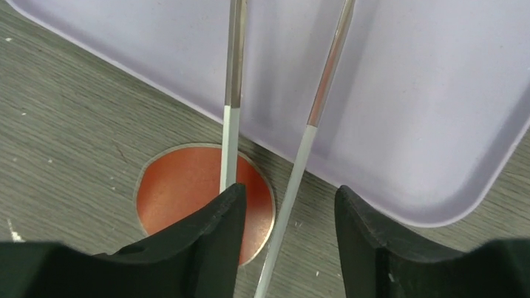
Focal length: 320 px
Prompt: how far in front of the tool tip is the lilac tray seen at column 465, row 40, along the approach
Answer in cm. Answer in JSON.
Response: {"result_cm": 8.0}

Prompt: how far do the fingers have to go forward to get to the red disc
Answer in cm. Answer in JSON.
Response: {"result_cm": 3.1}

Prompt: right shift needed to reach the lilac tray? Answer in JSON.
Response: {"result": true}

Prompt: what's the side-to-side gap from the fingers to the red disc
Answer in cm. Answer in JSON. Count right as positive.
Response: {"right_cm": -6.8}

